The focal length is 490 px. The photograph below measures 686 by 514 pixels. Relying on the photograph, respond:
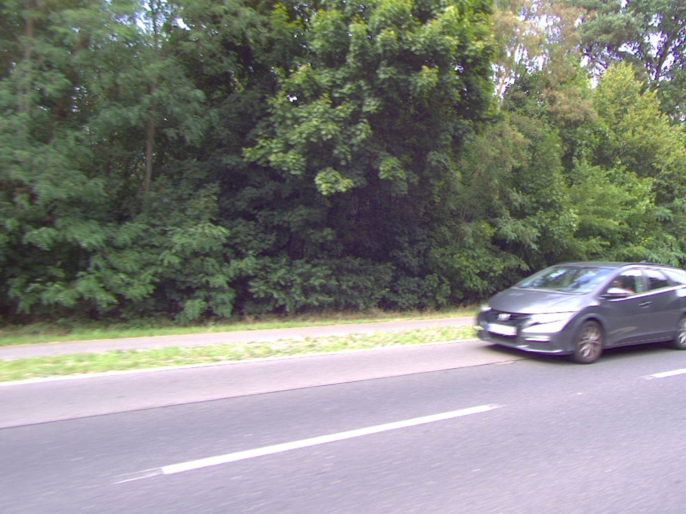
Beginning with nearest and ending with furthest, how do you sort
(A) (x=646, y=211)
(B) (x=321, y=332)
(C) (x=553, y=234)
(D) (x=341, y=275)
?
1. (B) (x=321, y=332)
2. (D) (x=341, y=275)
3. (C) (x=553, y=234)
4. (A) (x=646, y=211)

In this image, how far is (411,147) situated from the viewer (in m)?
17.8

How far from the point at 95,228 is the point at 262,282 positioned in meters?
4.41

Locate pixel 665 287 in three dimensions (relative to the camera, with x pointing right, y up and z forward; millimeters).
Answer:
(6124, -565, 9140)

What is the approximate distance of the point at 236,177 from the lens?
51.7ft

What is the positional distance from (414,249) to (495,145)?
4.46 metres

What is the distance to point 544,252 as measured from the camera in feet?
70.8

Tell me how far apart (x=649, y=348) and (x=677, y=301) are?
3.28 ft

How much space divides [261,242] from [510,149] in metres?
9.55

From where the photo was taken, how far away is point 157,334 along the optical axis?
9.51 metres

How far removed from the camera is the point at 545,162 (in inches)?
695

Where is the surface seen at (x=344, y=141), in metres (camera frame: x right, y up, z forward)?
(0.03, 2.79, 12.21)

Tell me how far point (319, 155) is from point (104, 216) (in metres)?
6.41

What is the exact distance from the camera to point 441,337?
855 cm

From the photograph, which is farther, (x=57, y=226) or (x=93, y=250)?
(x=93, y=250)

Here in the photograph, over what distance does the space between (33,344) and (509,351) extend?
7.74m

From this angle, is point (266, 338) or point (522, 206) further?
point (522, 206)

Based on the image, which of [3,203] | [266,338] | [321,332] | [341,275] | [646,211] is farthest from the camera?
[646,211]

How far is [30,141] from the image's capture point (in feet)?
40.3

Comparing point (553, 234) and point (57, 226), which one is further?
point (553, 234)

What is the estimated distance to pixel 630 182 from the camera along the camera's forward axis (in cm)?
2087

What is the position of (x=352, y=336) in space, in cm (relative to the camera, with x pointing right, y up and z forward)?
(17, -136, 872)

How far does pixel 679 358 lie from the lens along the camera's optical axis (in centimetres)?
719
